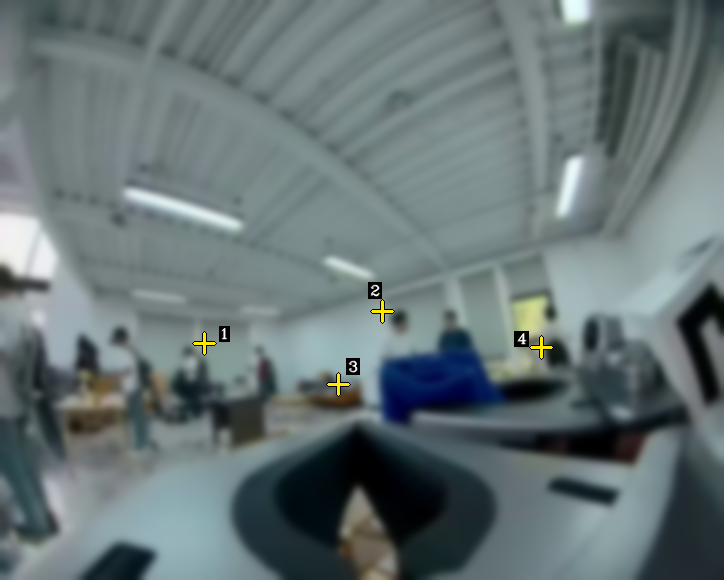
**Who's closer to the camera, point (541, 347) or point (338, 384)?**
point (541, 347)

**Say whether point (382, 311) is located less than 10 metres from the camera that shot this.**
yes

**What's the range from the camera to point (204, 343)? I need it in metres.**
4.71 metres

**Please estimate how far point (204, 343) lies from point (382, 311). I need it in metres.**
4.61 metres

